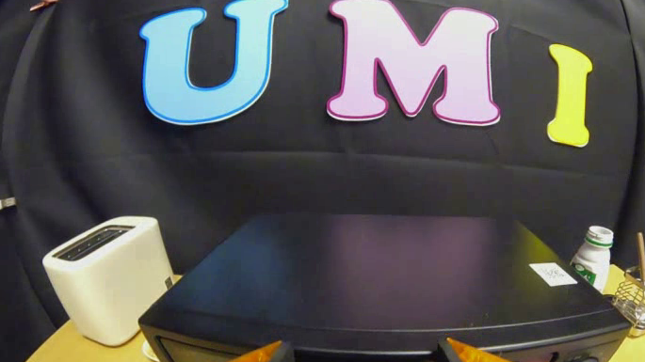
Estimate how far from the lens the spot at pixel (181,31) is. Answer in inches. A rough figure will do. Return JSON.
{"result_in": 21}
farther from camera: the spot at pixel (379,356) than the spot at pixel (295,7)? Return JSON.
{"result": false}
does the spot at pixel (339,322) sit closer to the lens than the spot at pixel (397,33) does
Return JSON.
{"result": true}
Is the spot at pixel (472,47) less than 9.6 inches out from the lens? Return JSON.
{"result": false}
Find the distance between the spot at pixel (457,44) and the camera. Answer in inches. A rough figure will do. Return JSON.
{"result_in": 22}
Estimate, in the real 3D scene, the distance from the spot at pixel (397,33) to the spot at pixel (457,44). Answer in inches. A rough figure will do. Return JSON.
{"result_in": 5}
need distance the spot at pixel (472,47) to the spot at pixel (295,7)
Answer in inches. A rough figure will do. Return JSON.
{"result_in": 15}
